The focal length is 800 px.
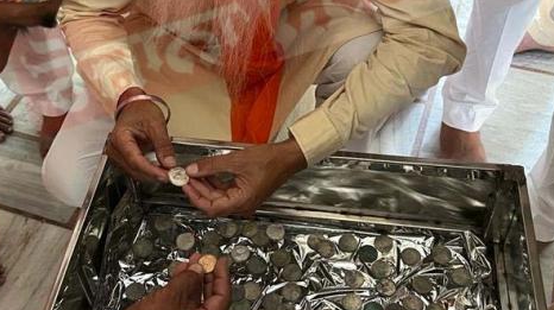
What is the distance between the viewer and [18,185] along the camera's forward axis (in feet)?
6.02

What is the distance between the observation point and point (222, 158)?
124 cm

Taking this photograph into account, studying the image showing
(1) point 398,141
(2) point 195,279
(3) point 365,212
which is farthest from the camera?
(1) point 398,141

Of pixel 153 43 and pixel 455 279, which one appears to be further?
pixel 153 43

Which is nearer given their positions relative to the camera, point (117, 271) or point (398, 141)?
point (117, 271)

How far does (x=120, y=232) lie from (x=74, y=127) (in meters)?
0.36

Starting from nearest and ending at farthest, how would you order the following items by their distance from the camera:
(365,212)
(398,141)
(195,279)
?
(195,279) → (365,212) → (398,141)

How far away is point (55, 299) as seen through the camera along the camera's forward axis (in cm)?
110

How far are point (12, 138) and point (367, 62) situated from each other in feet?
3.26

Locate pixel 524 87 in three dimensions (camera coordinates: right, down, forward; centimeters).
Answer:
(66, -18, 215)

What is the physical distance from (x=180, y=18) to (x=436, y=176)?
0.54 meters

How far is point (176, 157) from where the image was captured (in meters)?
1.29

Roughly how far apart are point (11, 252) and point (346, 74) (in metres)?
0.82

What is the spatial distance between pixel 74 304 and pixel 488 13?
3.54ft

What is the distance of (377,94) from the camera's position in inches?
52.5

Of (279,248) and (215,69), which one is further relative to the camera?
(215,69)

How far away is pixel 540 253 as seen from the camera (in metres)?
1.76

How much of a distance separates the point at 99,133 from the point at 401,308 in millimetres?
676

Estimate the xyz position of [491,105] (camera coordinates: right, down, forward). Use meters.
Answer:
(0.50, -0.12, 1.89)

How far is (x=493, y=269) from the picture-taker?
1.24 meters

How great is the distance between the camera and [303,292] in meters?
1.21

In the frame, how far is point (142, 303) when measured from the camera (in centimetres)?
105

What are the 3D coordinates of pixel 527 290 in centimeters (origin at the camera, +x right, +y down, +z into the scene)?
(35, 19, 115)
